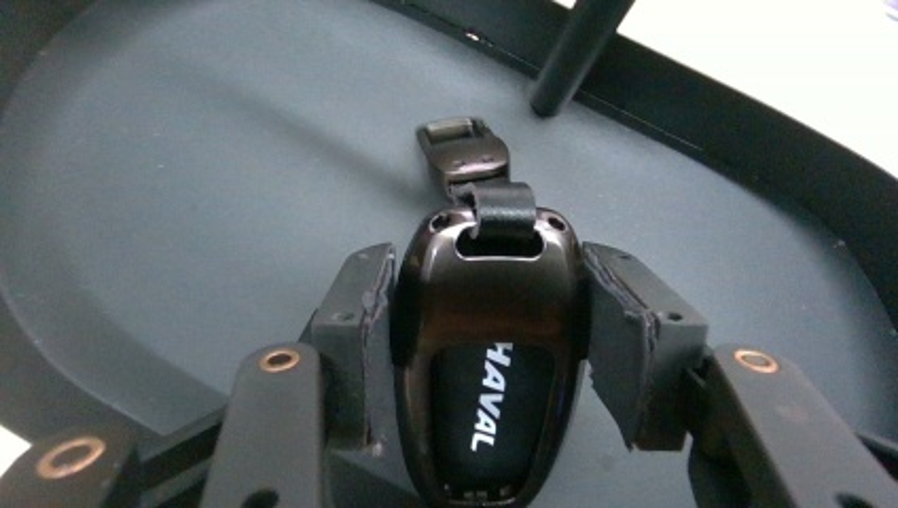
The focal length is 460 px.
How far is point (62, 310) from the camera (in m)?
0.135
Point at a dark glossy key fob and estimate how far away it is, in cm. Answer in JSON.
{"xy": [488, 350], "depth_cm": 8.8}
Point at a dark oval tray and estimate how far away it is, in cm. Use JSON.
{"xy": [191, 159], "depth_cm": 14.3}
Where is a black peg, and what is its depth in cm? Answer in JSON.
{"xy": [577, 53], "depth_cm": 11.7}
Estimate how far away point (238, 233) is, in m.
0.140
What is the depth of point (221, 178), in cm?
14.2
